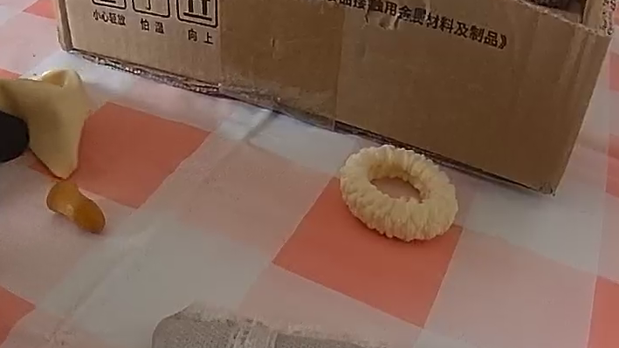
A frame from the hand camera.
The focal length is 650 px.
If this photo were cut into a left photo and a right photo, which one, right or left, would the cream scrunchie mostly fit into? right
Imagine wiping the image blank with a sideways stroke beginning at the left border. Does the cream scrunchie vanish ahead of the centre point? no
